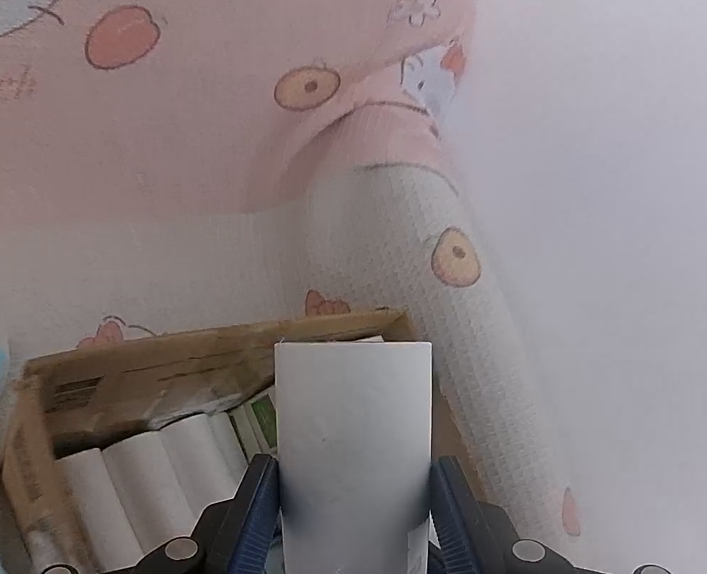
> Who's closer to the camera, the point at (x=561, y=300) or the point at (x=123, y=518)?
The point at (x=123, y=518).
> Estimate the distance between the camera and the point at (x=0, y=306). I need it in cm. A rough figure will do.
Around 27cm.
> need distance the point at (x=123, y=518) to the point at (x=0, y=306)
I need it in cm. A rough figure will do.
Around 20cm.
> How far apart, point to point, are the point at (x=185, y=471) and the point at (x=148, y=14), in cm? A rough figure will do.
Around 38cm.
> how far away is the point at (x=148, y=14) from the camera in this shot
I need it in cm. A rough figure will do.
Around 31cm.
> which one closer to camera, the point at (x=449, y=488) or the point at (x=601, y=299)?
The point at (x=449, y=488).
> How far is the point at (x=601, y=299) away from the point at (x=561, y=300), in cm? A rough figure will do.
Around 5cm.
